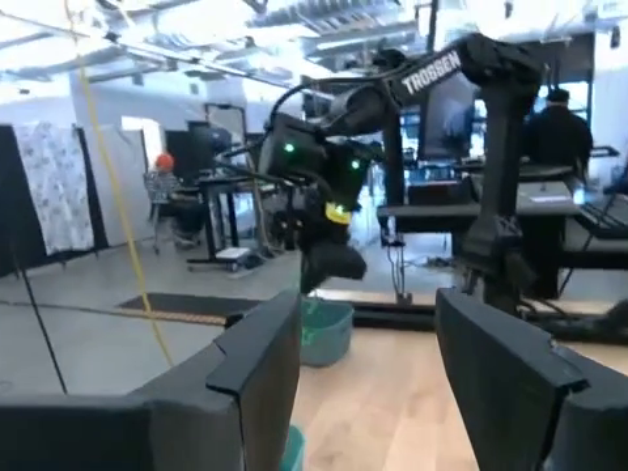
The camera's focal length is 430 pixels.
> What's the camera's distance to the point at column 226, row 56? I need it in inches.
Roughly 215.3in
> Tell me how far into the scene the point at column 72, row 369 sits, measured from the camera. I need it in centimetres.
Roughly 263.0cm
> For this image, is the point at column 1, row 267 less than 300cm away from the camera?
No
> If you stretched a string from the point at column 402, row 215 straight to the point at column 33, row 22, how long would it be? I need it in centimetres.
Roughly 550.4cm
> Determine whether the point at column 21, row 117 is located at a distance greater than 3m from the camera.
Yes
